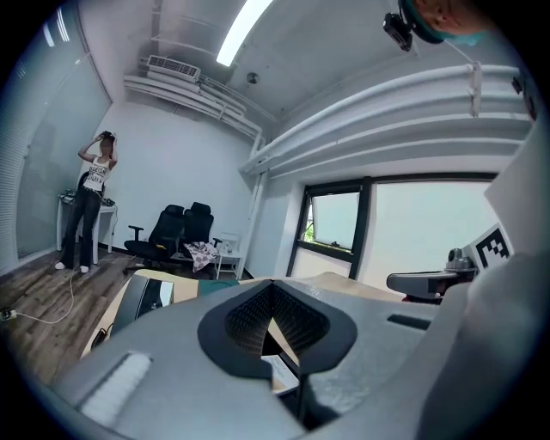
The scene depth at the spot at (345,151) is 126 cm.
The distance separating the spot at (246,268) and the spot at (196,125) is roughly 299 cm.
Relative to the camera, the spot at (196,125) is deeper than the spot at (369,171) by 80 cm.
The direct distance between the spot at (345,151) and the spot at (369,171) works out to 35 cm.
Of the spot at (254,179) and the spot at (197,231), the one farther from the camera is the spot at (254,179).
